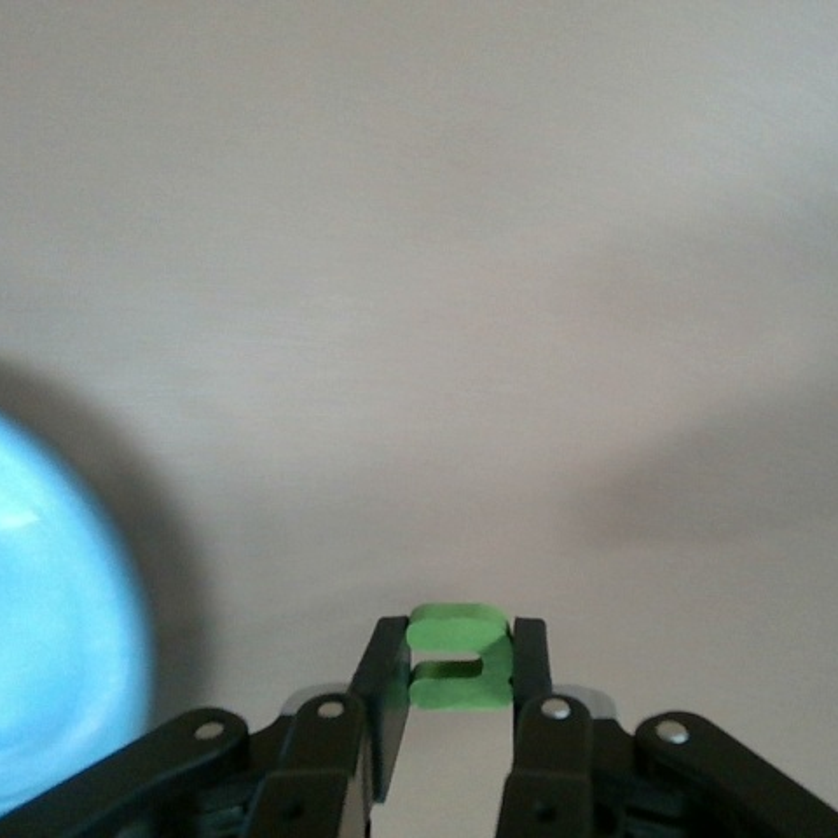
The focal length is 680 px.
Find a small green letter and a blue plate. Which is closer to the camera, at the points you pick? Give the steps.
Small green letter: at (444, 629), depth ~ 15.2 cm
Blue plate: at (44, 636), depth ~ 24.8 cm
Comparison: 15.2 < 24.8
Closer: small green letter
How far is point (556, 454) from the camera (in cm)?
23.0
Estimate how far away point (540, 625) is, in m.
0.155
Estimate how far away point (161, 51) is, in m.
0.217
